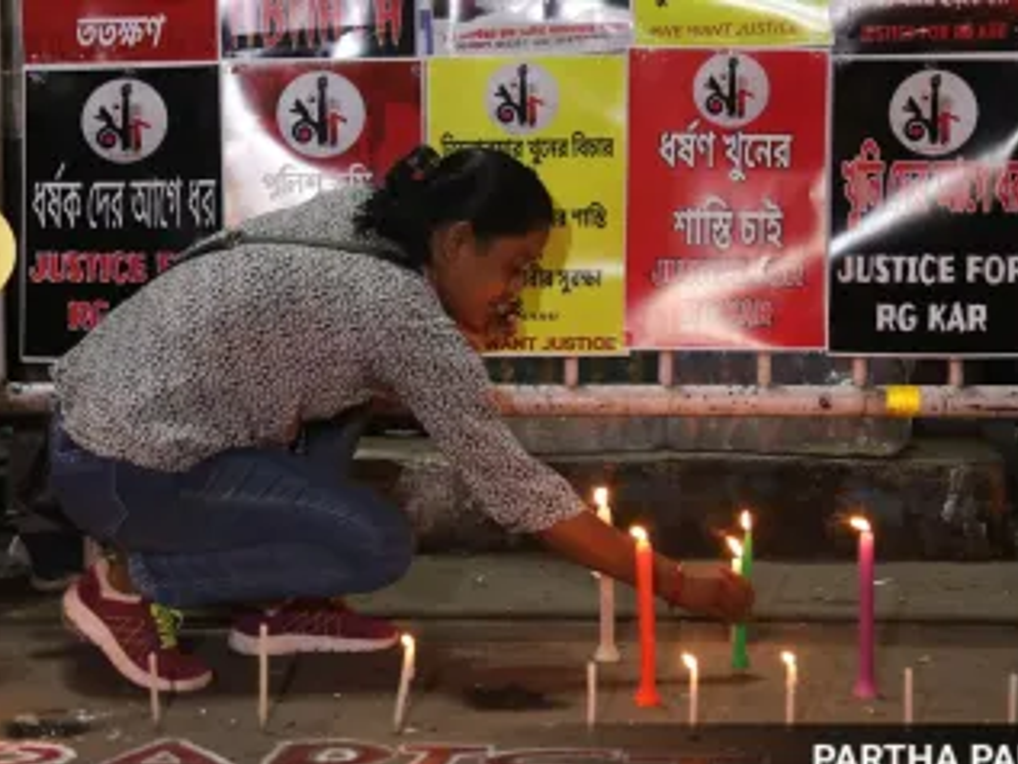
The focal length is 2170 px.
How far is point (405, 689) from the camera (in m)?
4.699
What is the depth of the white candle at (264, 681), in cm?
473.4
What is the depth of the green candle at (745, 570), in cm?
517.6
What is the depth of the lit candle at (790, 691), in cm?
451.6
